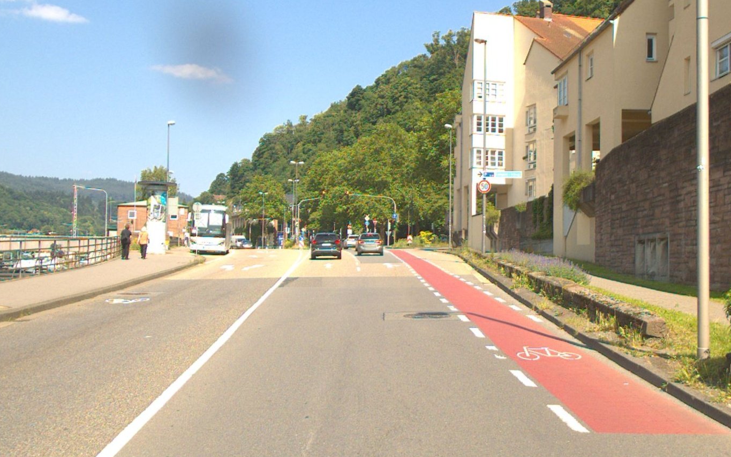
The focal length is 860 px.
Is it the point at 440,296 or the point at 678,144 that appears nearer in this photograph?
the point at 440,296

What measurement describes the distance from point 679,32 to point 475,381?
23.1 metres

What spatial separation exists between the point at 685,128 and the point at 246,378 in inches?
592

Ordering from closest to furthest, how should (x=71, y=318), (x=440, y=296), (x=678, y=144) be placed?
(x=71, y=318) < (x=440, y=296) < (x=678, y=144)

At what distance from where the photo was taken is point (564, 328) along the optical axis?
1362 cm

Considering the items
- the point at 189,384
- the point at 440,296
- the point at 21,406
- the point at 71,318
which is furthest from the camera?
the point at 440,296

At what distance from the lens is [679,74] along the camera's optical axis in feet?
93.5

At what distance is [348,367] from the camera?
991cm

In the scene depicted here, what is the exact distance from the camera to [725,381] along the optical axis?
835cm

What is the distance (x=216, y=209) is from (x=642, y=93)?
3627 centimetres

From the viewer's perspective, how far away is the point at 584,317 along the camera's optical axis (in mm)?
13585

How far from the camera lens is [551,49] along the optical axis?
2564 inches

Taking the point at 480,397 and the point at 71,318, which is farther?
the point at 71,318

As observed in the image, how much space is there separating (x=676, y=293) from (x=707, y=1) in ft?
29.1

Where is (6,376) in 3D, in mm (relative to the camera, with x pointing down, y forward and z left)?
(1557, 9531, 3956)

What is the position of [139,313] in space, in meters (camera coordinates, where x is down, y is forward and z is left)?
(1.58, 16.87, 4.41)

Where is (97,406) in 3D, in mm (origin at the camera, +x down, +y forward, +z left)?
(1514, 7702, 2386)

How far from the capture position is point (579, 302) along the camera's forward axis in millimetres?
15086

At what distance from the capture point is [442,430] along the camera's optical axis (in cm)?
661

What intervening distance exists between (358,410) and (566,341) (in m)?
5.49

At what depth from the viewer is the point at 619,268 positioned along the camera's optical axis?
26.8 m

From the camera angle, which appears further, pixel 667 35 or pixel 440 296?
pixel 667 35

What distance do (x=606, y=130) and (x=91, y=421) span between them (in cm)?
3205
